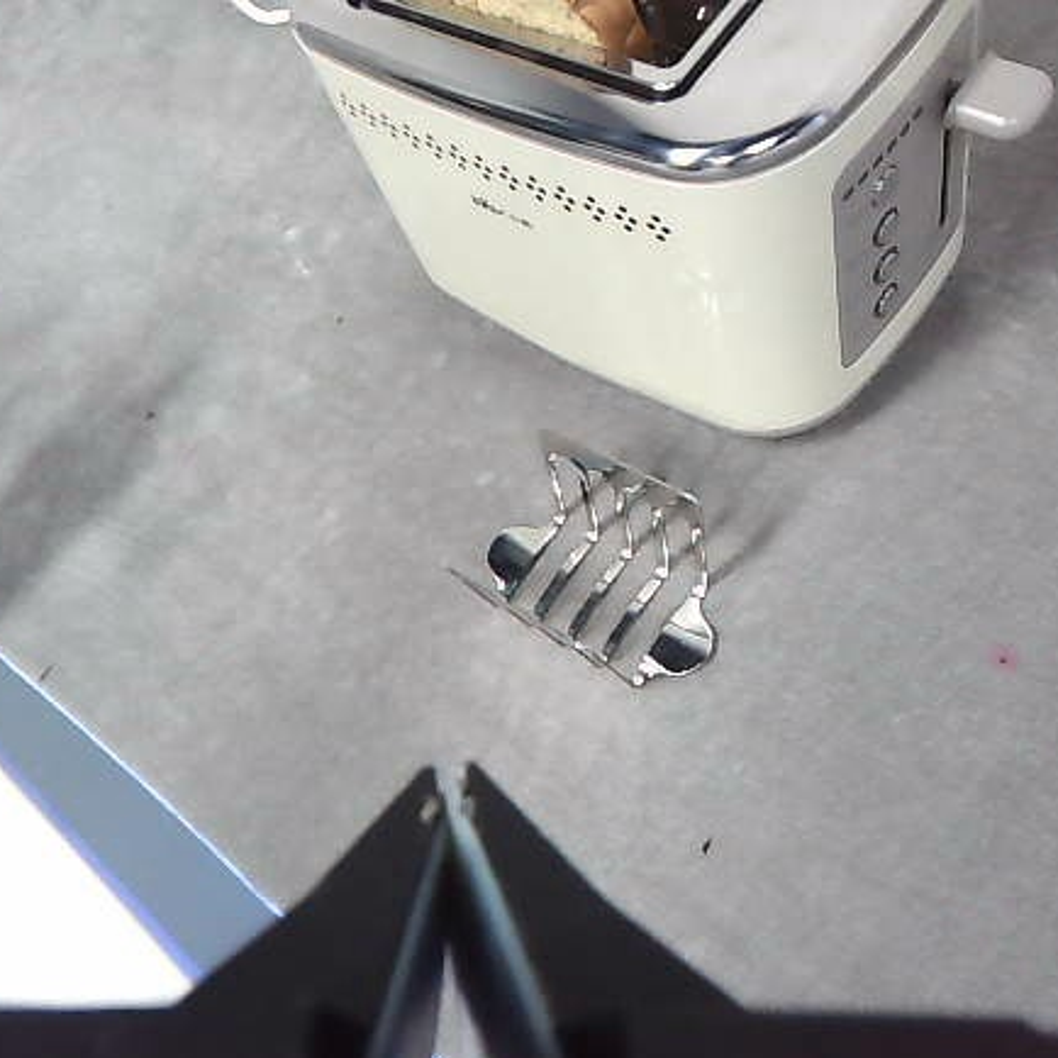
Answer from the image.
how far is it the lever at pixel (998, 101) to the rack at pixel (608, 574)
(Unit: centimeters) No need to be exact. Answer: ~23 cm
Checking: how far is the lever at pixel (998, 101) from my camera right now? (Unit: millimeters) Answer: It's roughly 361 mm from the lens.
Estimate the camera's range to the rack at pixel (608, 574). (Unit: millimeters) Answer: The depth is 487 mm.
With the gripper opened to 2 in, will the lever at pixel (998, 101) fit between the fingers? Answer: yep
